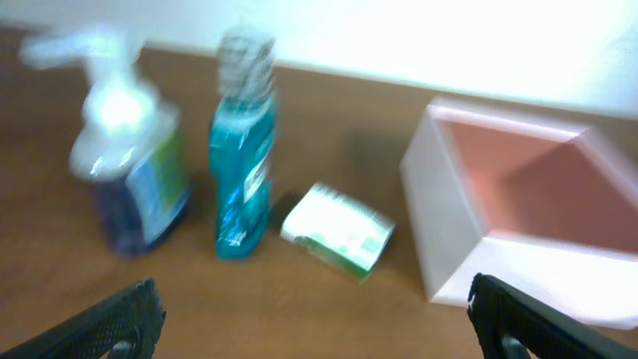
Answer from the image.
Give the along-axis distance from the fingertip plane to the green-white soap packet.
A: 9 cm
B: 34 cm
C: 17 cm
D: 4 cm
-> C: 17 cm
Along the approach direction, how far must the gripper still advance to reach the blue bottle at (242, 130)?
A: 6 cm
B: 12 cm
C: 3 cm
-> B: 12 cm
aim check on the blue bottle at (242, 130), tolerance 2.8 cm
A: No
B: Yes
-> A: No
left or right of the jaws: the green-white soap packet
A: right
B: left
-> A: right
